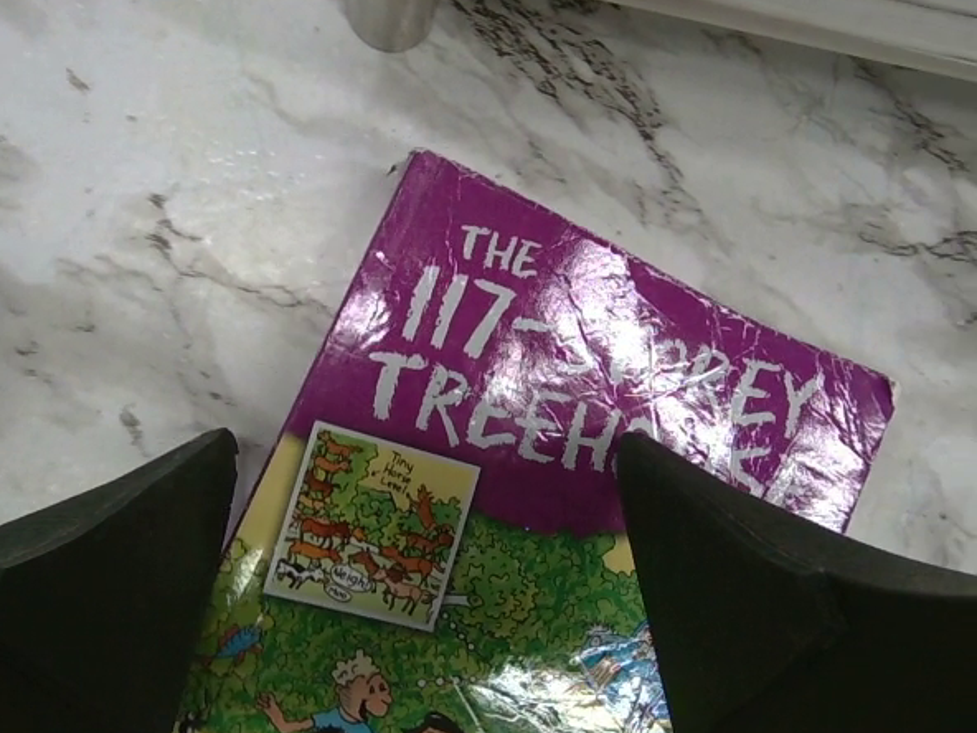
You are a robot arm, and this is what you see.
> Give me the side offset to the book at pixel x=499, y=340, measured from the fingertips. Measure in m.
Right by 0.017 m.
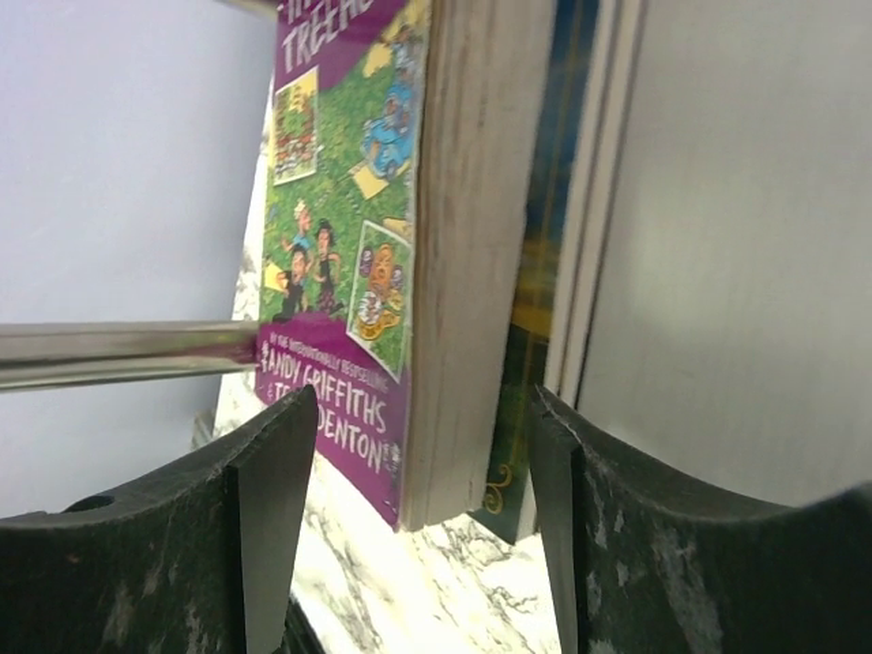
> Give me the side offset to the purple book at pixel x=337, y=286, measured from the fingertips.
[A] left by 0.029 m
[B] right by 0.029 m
A
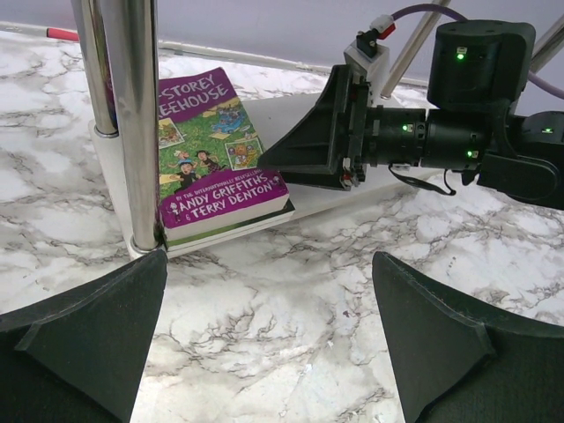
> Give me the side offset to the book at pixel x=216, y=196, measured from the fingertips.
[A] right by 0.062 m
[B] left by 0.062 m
B
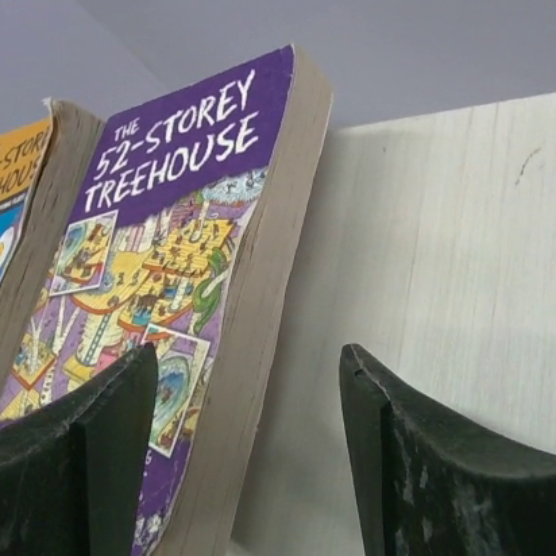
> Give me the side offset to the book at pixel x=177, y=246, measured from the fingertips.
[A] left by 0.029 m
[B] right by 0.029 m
A
